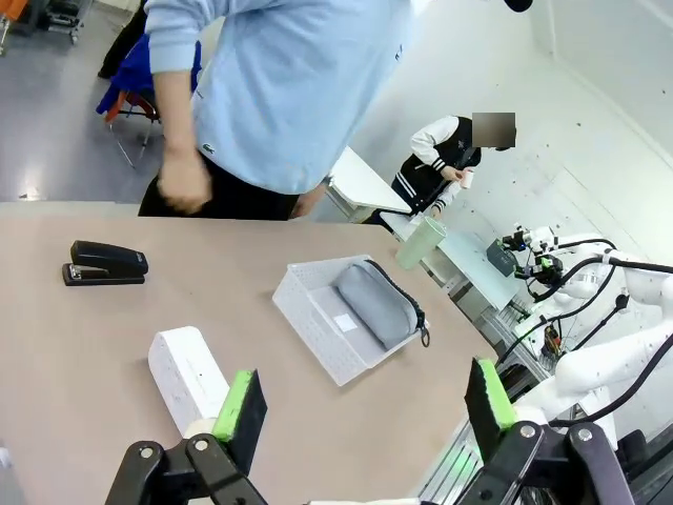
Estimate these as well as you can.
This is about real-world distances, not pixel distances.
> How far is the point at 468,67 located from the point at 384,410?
2917 mm.
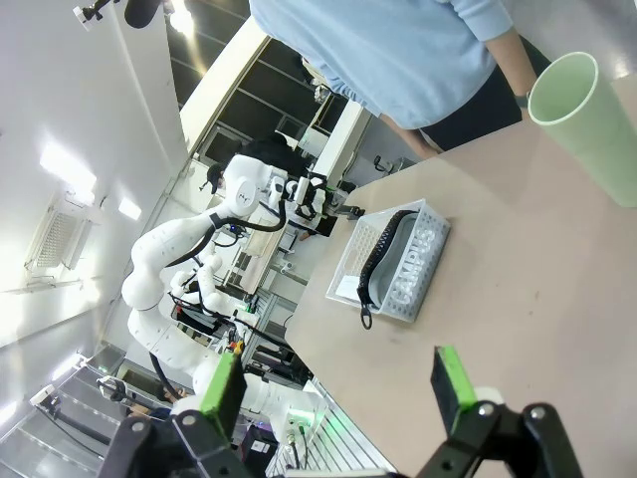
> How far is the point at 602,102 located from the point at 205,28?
5378 mm.
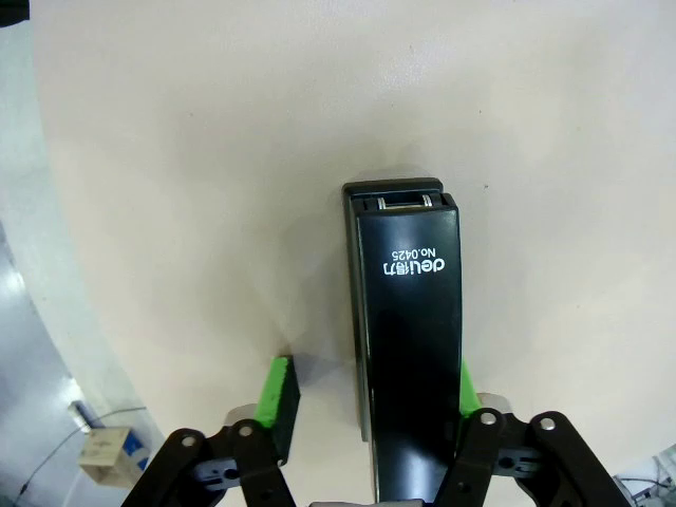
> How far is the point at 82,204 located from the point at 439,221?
123 mm.
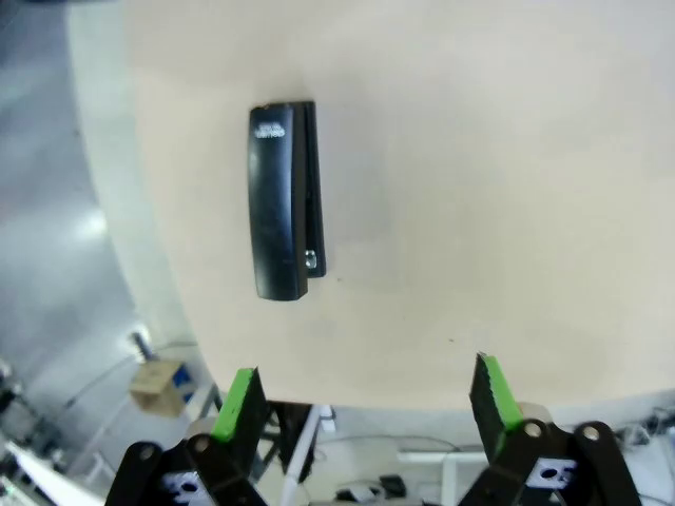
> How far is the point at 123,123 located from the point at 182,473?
1123 mm.
